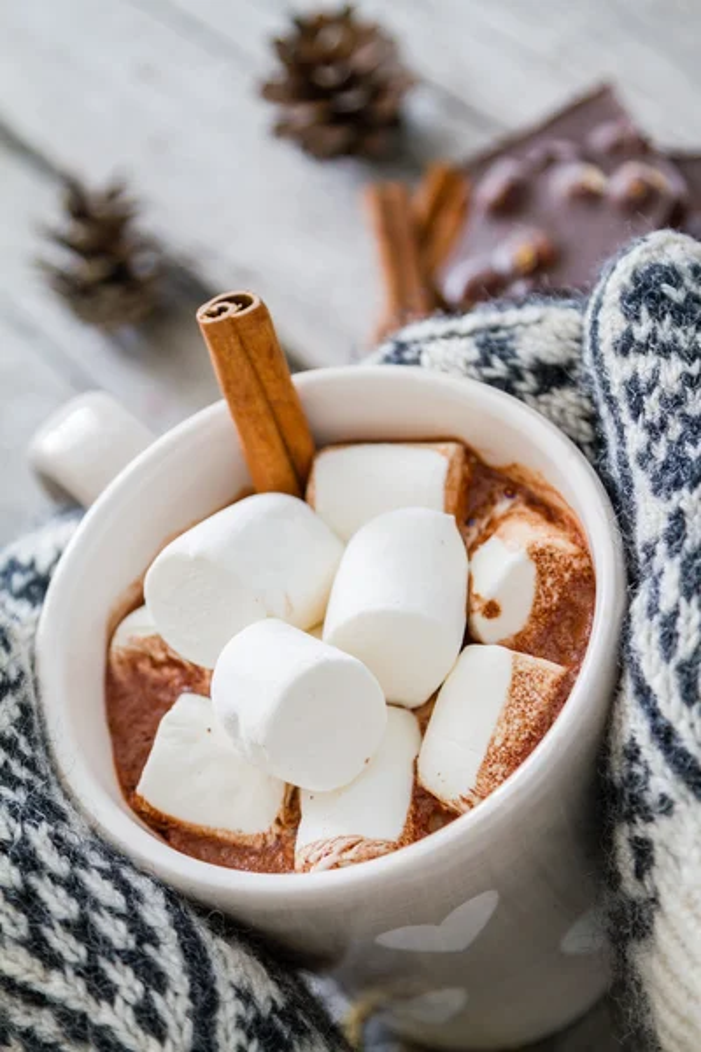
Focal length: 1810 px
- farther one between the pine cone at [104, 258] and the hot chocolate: pine cone
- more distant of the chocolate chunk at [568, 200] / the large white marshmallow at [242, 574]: chocolate chunk
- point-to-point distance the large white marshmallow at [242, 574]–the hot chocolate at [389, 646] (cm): 2.6
